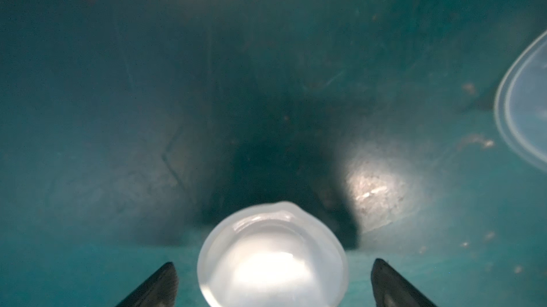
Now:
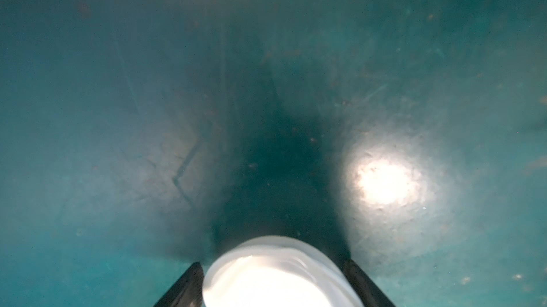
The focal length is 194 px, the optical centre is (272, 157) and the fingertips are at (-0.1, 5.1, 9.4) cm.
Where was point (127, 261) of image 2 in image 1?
[111, 243]
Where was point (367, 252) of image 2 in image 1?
[337, 224]
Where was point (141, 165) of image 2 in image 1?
[133, 142]
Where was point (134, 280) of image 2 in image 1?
[117, 262]
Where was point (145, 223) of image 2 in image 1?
[133, 198]
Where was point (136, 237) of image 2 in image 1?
[123, 215]
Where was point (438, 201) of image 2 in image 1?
[392, 174]
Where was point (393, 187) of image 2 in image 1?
[354, 161]
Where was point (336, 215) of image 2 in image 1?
[309, 188]
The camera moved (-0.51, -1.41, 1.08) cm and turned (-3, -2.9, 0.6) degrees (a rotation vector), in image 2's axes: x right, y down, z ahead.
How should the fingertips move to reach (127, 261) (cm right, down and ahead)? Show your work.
Match in image 1: (111, 243)
Lens distortion: small
Corrected for the turn = (111, 243) rotated by (3, 2.9, -0.6) degrees = (131, 230)
Parallax in y = 230 - 261 = -31 px
Pixels from centre = 230 - 157 = 73 px
Depth = (focal length × move down - pixels from centre × move ahead) / parallax = (194 × (-1.41) - 73 × 1.08) / (-31) = (-273.54 - 78.84) / (-31) = -352.38 / (-31) = 11.4 cm
Right of the camera ≈ -8.5 cm
Down from the camera ≈ 5.7 cm
Offset = (right, down, depth) - fingertips = (-8.5, 5.7, 11.4) - (-0.1, 5.1, 9.4) = (-8.4, 0.6, 2.0) cm
Would the fingertips close on that exact spot? no
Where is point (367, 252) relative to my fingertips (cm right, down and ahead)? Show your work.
Match in image 1: (337, 224)
Lens distortion: small
Corrected for the turn = (337, 224) rotated by (3, 2.9, -0.6) degrees = (348, 213)
Parallax in y = 213 - 252 = -39 px
Pixels from centre = 213 - 157 = 56 px
Depth = (focal length × move down - pixels from centre × move ahead) / parallax = (194 × (-1.41) - 56 × 1.08) / (-39) = (-273.54 - 60.48) / (-39) = -334.02 / (-39) = 8.6 cm
Right of the camera ≈ 4.2 cm
Down from the camera ≈ 3.9 cm
Offset = (right, down, depth) - fingertips = (4.2, 3.9, 8.6) - (-0.1, 5.1, 9.4) = (4.3, -1.2, -0.8) cm
Would the fingertips close on that exact spot? maybe
